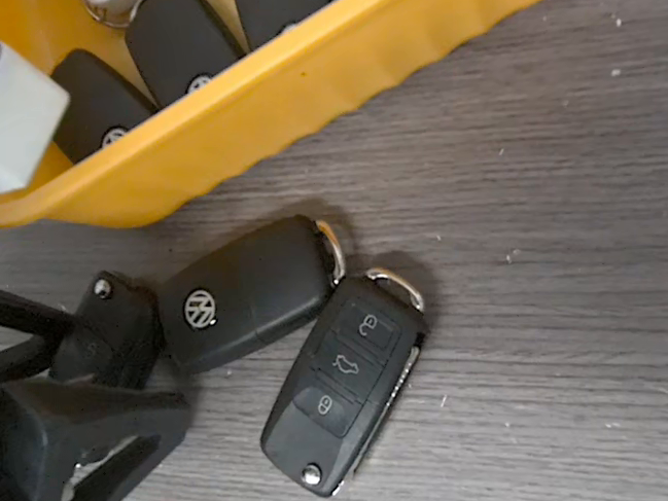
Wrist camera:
If the robot exchanged the positions of the Volkswagen-badged fob seen at (246, 295) and the smaller fob seen at (113, 328), would the Volkswagen-badged fob seen at (246, 295) appear on the left or right of the smaller fob seen at (113, 328)?

left

After a horizontal flip of the picture, which one should I tell a viewer is the rightmost, the three-button flip key seen at (343, 382) or the smaller fob seen at (113, 328)?

the smaller fob

